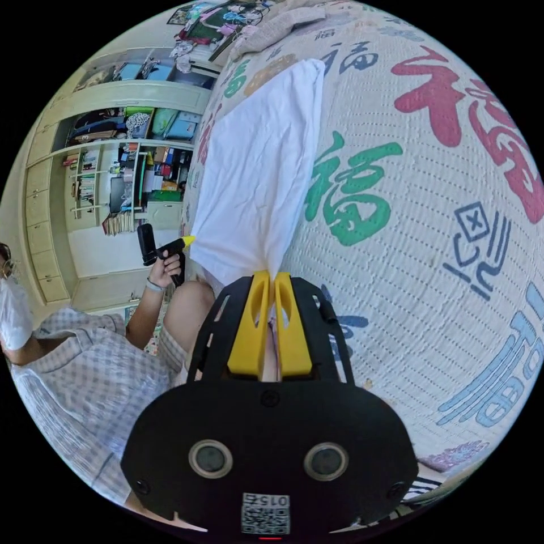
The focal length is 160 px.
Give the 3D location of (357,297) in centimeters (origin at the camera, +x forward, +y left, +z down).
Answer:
(12.7, -7.4, 1.9)

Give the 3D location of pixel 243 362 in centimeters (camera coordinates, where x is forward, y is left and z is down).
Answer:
(6.1, 1.2, 3.7)

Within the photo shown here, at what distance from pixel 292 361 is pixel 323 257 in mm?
109

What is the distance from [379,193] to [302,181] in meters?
0.074

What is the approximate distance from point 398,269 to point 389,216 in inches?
1.58

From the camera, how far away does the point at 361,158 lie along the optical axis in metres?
0.101

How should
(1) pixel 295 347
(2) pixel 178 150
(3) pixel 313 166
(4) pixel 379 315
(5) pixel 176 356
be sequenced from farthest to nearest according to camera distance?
(2) pixel 178 150 > (5) pixel 176 356 > (3) pixel 313 166 > (4) pixel 379 315 > (1) pixel 295 347

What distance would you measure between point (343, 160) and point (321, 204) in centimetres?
4.8

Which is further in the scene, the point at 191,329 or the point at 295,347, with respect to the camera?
the point at 191,329

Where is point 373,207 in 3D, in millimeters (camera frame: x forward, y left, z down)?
(104, -79, -54)

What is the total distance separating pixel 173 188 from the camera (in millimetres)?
1768

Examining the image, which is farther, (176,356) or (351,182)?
(176,356)

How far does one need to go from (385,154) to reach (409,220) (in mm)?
58

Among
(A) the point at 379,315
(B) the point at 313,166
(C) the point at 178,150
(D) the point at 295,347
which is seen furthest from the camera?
(C) the point at 178,150

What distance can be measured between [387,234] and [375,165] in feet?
0.191

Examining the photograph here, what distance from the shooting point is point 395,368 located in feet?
0.329

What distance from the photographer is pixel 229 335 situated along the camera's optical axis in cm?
7.2

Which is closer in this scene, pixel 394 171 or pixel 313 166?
pixel 394 171

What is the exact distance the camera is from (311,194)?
0.147m

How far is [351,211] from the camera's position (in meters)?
0.119

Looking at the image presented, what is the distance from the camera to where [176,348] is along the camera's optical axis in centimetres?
36.0

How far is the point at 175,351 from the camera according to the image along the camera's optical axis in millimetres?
359

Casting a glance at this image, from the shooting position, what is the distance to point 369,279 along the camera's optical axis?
0.382 feet
